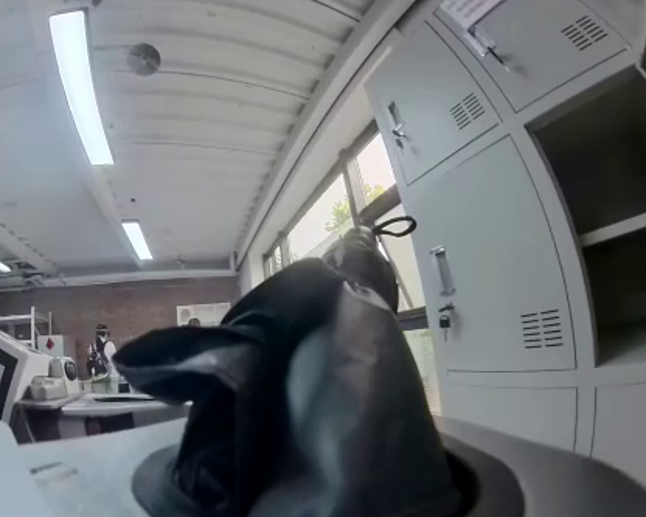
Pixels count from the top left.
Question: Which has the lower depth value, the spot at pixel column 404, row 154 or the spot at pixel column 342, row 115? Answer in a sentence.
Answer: Of the spot at pixel column 404, row 154 and the spot at pixel column 342, row 115, the lower depth value goes to the spot at pixel column 404, row 154.

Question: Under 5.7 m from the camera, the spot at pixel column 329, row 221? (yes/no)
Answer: Yes

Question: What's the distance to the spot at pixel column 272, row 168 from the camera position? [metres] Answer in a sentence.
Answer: The estimated depth of the spot at pixel column 272, row 168 from the camera is 2.72 m.

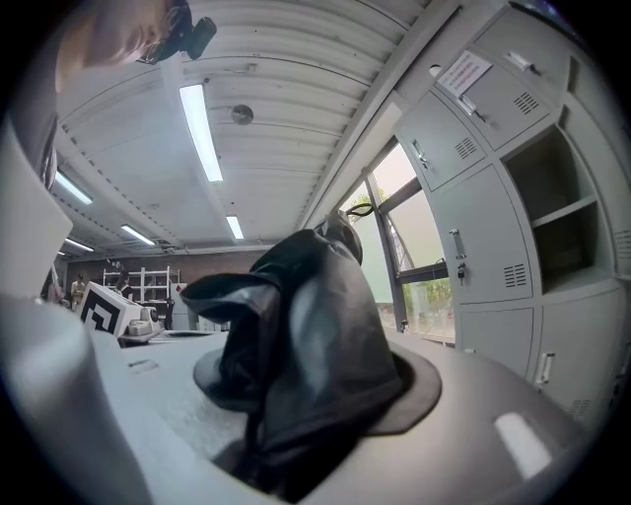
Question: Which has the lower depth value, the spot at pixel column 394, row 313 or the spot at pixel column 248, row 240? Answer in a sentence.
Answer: Of the spot at pixel column 394, row 313 and the spot at pixel column 248, row 240, the lower depth value goes to the spot at pixel column 394, row 313.

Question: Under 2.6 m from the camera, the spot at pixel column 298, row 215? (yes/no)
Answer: No

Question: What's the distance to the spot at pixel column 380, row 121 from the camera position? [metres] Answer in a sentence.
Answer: The estimated depth of the spot at pixel column 380, row 121 from the camera is 1.24 m.

